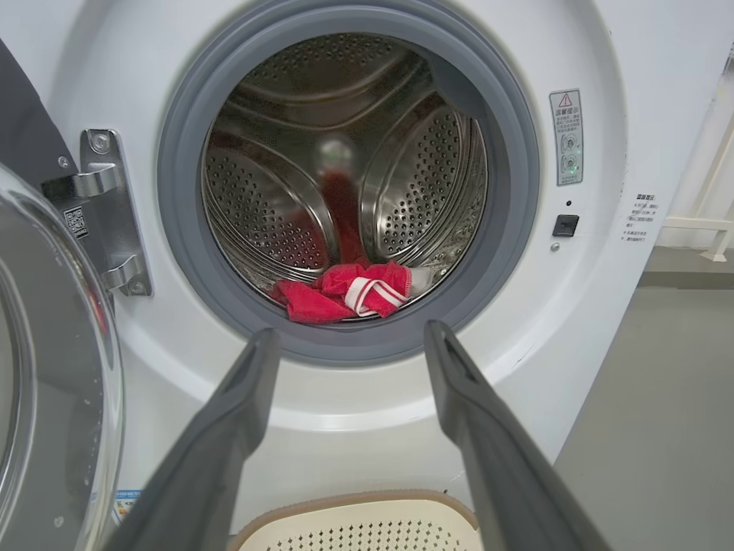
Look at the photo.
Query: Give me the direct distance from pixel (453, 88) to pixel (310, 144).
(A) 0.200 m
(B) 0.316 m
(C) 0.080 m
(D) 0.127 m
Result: (B) 0.316 m
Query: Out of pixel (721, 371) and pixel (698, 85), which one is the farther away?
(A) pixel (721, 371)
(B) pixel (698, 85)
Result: (A) pixel (721, 371)
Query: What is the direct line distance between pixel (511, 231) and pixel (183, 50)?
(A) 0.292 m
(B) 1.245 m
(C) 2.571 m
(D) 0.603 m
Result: (A) 0.292 m
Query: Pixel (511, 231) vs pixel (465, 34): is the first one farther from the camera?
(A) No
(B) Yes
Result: (B) Yes
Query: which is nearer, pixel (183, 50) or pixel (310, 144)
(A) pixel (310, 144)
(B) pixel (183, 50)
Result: (B) pixel (183, 50)
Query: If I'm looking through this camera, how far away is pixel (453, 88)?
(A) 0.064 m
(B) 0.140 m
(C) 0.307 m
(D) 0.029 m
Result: (C) 0.307 m
